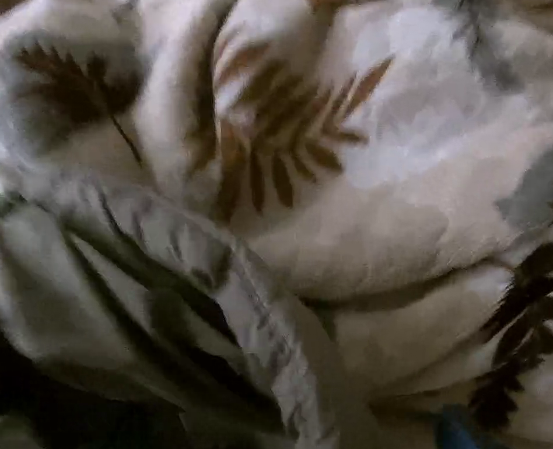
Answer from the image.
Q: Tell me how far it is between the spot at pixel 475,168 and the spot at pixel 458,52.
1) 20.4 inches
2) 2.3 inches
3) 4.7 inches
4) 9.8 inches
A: 2
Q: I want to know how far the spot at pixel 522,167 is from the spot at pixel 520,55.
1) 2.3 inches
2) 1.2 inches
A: 1
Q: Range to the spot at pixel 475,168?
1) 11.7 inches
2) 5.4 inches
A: 2
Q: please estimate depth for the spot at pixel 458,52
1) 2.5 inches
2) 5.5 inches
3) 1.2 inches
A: 2
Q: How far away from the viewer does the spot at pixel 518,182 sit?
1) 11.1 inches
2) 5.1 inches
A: 2
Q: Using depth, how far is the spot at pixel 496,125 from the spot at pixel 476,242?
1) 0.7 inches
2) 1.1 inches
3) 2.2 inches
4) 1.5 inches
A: 3
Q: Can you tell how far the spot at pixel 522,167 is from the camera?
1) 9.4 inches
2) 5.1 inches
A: 2
